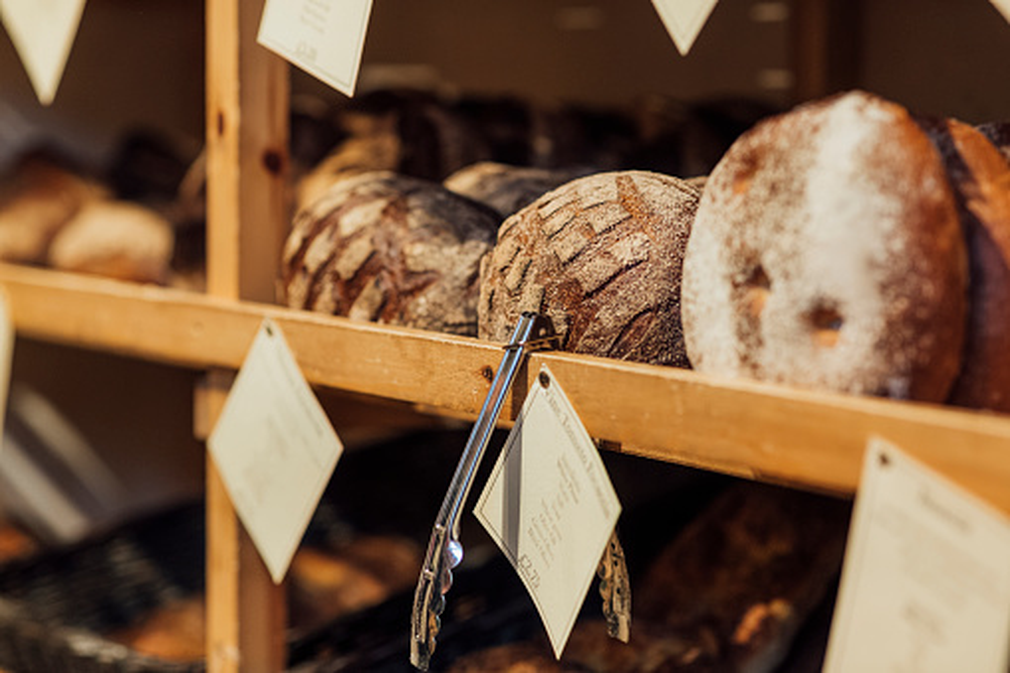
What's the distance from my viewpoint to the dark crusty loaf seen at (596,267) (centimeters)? around 118.9 cm
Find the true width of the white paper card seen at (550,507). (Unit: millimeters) around 103 mm
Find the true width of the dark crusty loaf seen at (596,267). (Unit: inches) around 6.3 in
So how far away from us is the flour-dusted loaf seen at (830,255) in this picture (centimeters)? around 99.7 cm
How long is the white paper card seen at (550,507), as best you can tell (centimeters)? around 20.5 cm
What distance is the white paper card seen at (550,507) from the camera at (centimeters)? around 114.5 cm
